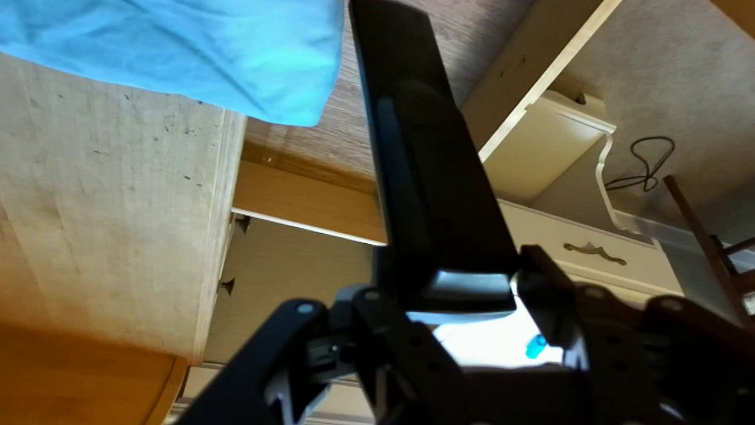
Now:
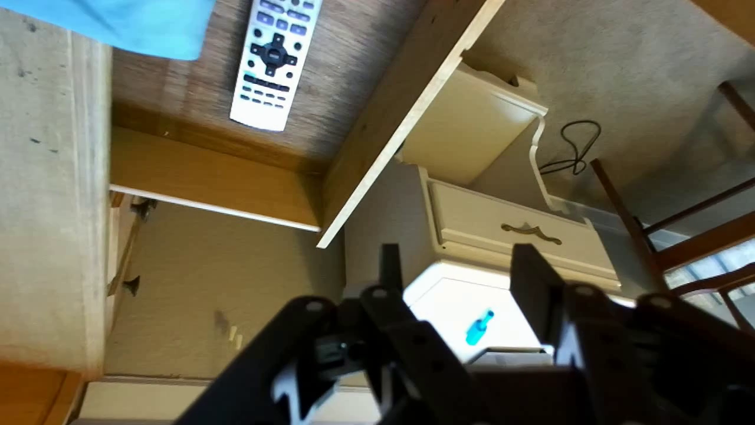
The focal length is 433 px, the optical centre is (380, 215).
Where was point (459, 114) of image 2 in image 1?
[524, 132]
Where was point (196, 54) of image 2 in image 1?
[316, 122]
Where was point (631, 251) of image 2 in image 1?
[708, 272]
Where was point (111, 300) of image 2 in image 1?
[215, 299]
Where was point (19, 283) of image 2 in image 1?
[154, 282]
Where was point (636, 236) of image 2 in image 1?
[711, 257]
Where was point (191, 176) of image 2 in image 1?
[289, 199]
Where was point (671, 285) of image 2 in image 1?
[751, 311]
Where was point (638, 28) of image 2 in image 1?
[716, 44]
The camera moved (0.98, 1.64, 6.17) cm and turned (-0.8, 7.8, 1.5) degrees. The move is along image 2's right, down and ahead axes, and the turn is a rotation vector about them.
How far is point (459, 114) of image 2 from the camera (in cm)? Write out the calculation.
Match in image 1: (524, 132)
Lens distortion: small
Without the rotation = (524, 132) rotated by (0.8, -7.8, -1.5) degrees = (459, 126)
Shift in y = 126 - 114 = 12 px
Pixels from centre = 126 - 215 = -89 px
Depth = (focal length * move down - pixels from centre * move ahead) / shift = (433 * 1.64 - (-89) * 6.17) / 12 = (710.12 - (-549.13)) / 12 = 1259.25 / 12 = 104.9 cm
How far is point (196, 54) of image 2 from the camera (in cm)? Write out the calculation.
Match in image 1: (316, 122)
Lens distortion: small
Without the rotation = (316, 122) rotated by (0.8, -7.8, -1.5) degrees = (251, 115)
Shift in y = 115 - 54 = 61 px
Pixels from centre = 115 - 215 = -100 px
Depth = (focal length * move down - pixels from centre * move ahead) / shift = (433 * 1.64 - (-100) * 6.17) / 61 = (710.12 - (-617)) / 61 = 1327.12 / 61 = 21.8 cm
